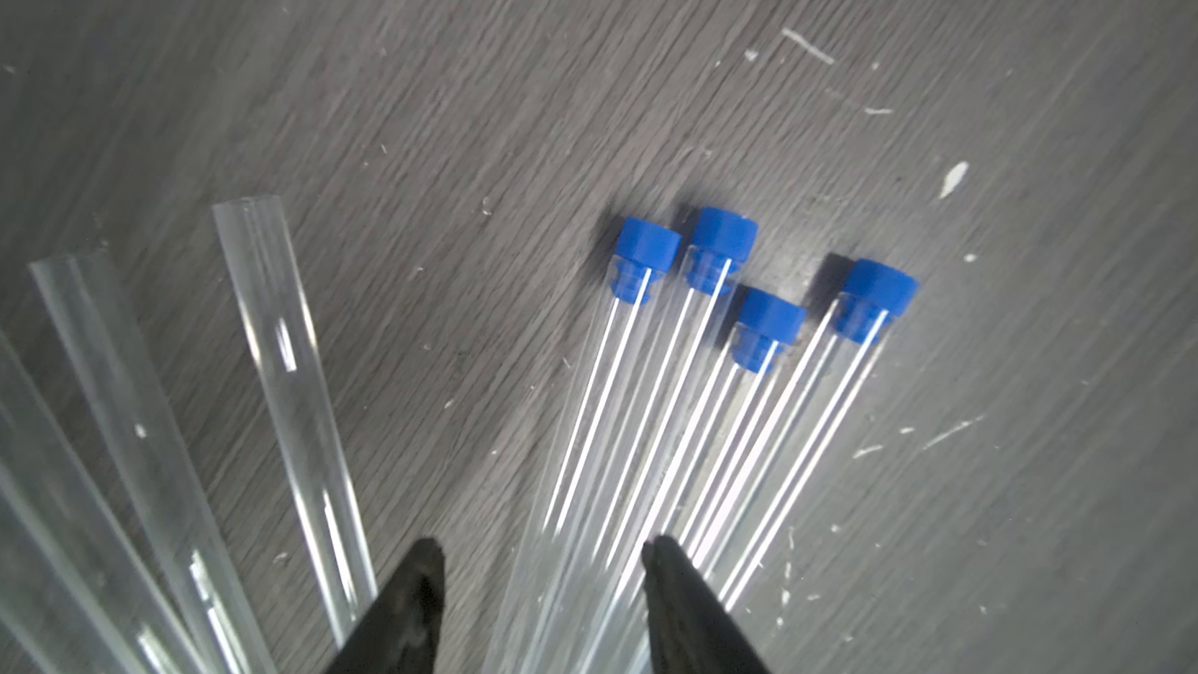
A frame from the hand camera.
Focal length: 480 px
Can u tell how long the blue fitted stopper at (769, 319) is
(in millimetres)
20mm or so.

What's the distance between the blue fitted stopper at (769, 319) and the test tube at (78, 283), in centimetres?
It's about 19.0cm.

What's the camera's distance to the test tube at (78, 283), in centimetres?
It's about 13.2cm away.

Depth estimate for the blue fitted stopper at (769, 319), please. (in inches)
Roughly 5.2in from the viewpoint.

